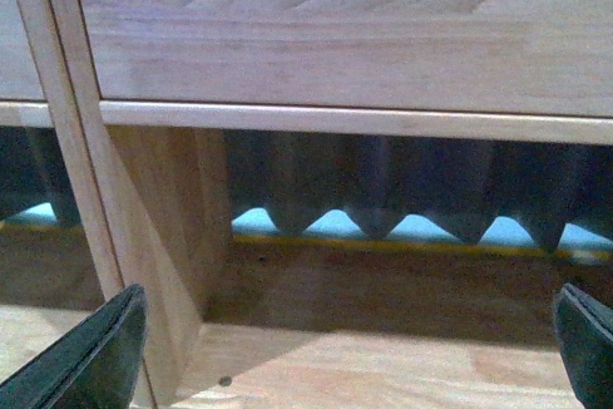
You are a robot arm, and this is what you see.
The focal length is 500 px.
(1) Compute the distance along the gripper's forward axis from the finger tips to the double vertical divider at (69, 136). Report lengths in centimeters. Tell me briefly.
Solution: 26.5 cm or so.
(2) Lateral offset, tool tip to the double vertical divider at (69, 136)? Report lengths in centimeters. Tell me briefly.
Solution: 18.5 cm left, approximately.
